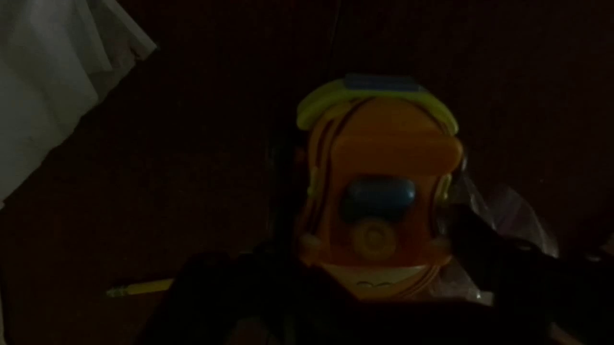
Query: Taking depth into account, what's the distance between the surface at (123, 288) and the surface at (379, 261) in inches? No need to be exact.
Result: I get 8 inches.
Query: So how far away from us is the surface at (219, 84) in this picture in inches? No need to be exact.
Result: Estimated at 7 inches.
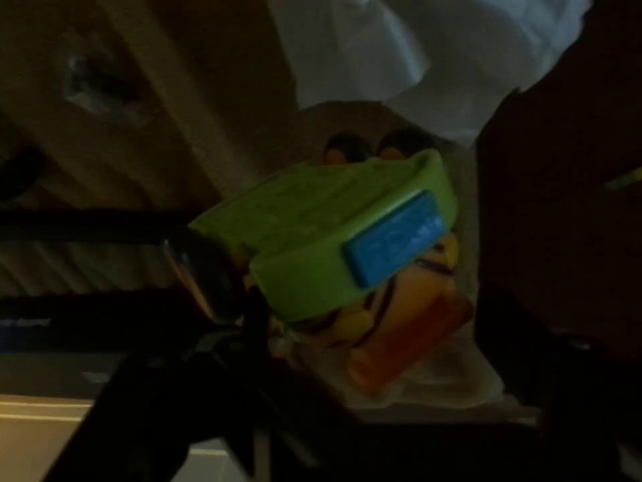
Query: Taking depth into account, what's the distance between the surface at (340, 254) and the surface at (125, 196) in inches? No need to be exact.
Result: I get 11 inches.
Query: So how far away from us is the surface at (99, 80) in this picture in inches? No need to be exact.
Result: Estimated at 11 inches.
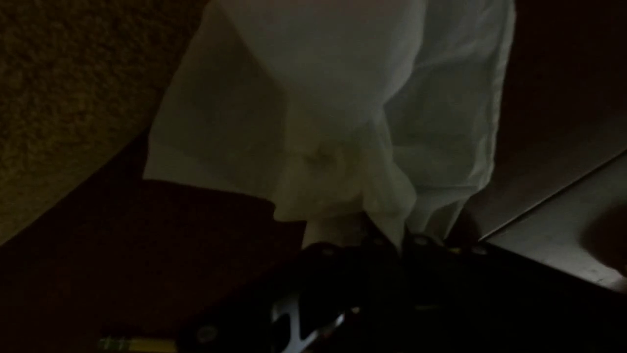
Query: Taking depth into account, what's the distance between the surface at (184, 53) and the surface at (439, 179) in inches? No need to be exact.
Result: I get 4 inches.
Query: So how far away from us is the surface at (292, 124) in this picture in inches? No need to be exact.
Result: Estimated at 5 inches.
